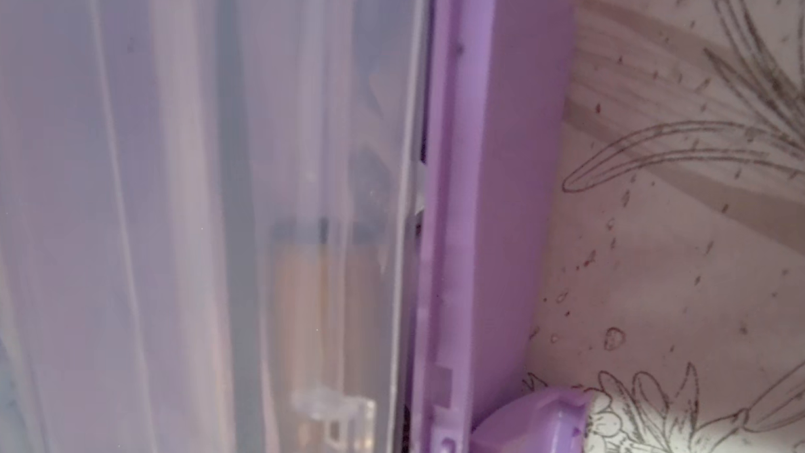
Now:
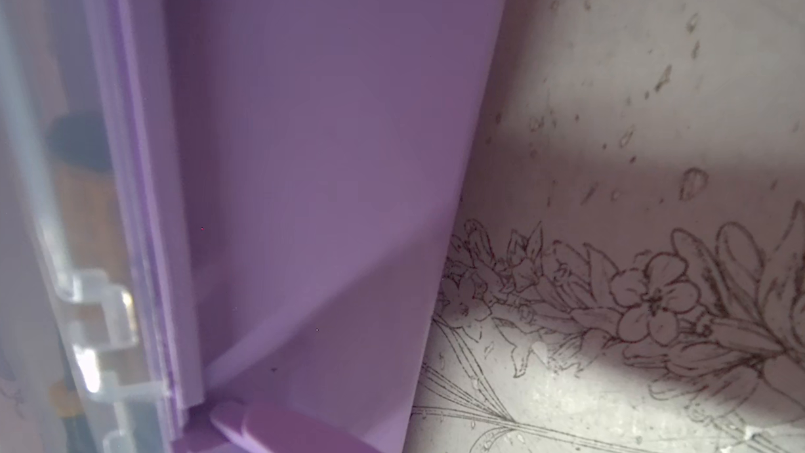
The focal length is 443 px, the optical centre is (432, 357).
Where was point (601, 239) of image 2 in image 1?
[542, 371]
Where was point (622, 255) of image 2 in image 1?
[561, 386]
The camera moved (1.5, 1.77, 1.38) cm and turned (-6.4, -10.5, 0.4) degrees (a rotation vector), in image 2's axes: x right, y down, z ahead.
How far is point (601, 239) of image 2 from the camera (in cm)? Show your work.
Match in image 1: (542, 371)
Lens distortion: small, but non-square pixels can throw off triangulation
Depth ≈ 11.7 cm
